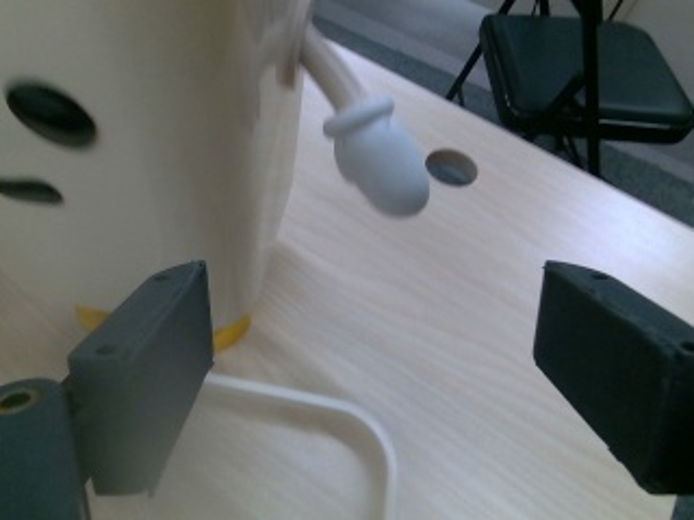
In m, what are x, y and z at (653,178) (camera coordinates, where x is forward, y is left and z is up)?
(1.456, -0.935, 0.248)

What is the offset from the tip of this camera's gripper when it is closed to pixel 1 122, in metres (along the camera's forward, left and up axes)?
(0.045, 0.125, 0.056)

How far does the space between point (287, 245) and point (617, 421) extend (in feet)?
1.027

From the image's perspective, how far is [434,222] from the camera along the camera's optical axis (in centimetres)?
40.6

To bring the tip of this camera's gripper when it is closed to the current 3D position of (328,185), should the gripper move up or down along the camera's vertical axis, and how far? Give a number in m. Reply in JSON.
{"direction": "up", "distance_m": 0.075}

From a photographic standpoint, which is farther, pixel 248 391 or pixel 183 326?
pixel 248 391

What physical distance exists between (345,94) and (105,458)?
0.519ft

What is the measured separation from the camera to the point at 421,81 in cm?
162.4

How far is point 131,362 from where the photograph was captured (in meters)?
0.065

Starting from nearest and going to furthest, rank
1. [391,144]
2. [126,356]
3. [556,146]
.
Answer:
1. [126,356]
2. [391,144]
3. [556,146]

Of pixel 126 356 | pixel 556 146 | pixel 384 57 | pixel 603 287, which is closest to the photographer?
pixel 126 356

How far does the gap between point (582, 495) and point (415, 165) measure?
24.1cm

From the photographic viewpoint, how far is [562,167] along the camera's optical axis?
18.19 inches

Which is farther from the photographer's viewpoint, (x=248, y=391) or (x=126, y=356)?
(x=248, y=391)

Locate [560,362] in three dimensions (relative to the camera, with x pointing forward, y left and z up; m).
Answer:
(0.093, -0.042, -0.020)

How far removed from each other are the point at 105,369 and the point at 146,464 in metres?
0.017

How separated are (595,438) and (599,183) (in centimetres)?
25.1

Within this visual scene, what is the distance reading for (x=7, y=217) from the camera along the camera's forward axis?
20.6 centimetres

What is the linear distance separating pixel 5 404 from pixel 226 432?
0.813ft

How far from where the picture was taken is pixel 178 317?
8.2 cm

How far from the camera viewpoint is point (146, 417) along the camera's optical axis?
69 millimetres

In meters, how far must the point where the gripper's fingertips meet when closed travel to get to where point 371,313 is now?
0.239

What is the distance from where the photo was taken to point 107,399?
0.064 meters

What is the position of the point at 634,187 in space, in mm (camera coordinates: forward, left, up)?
(1423, -856, 217)

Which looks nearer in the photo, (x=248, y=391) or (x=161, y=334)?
(x=161, y=334)

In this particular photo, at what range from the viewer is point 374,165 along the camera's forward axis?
7.29 inches

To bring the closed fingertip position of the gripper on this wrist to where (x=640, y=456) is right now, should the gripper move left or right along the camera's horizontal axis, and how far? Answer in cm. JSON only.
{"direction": "right", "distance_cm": 4.0}
